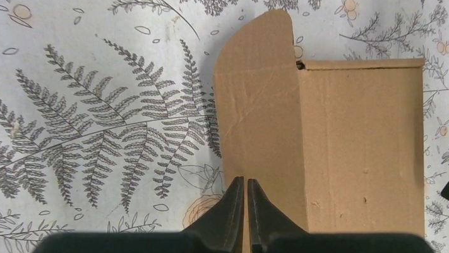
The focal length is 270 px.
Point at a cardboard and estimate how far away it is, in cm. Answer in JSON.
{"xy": [321, 121], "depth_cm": 15.3}
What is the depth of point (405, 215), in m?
0.178
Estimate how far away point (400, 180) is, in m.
0.175
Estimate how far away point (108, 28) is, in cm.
15.5
